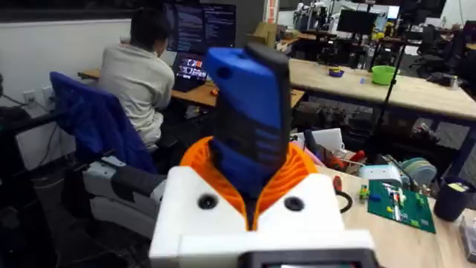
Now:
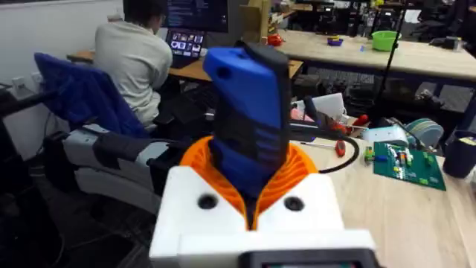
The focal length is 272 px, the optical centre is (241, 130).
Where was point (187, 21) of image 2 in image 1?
[196, 46]
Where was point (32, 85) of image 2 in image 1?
[41, 98]
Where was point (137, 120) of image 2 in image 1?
[140, 141]
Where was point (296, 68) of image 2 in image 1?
[298, 98]
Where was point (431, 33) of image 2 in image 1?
[429, 67]
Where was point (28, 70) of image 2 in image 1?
[40, 84]
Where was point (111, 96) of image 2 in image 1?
[118, 120]
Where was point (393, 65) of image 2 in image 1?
[391, 99]
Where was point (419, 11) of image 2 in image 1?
[417, 47]
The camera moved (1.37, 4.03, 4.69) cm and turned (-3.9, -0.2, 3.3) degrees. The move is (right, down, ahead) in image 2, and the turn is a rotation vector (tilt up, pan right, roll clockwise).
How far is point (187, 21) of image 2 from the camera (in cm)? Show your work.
Same point in image 1: (196, 46)
Lens distortion: small
Corrected for the turn = (196, 46) rotated by (3.9, 0.2, -3.3) degrees = (191, 28)
Disparity in y = 28 - 21 = 7 px, too small to triangulate
Estimated depth ≈ 190.9 cm
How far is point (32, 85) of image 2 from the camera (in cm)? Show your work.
Same point in image 1: (41, 98)
Lens distortion: small
Corrected for the turn = (41, 98) rotated by (3.9, 0.2, -3.3) degrees = (39, 91)
Disparity in x = 39 - 32 = 7 px, too small to triangulate
Estimated depth ≈ 185.4 cm
